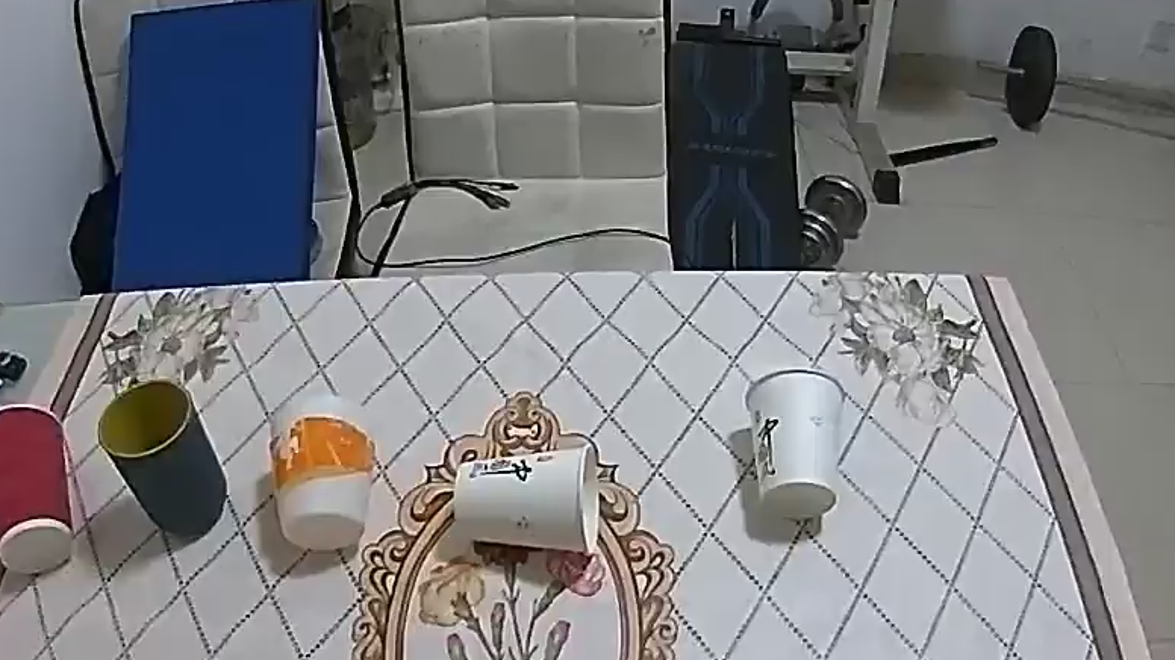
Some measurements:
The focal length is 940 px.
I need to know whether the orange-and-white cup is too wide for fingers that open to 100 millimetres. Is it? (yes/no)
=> No
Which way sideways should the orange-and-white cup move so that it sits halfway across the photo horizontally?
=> Right
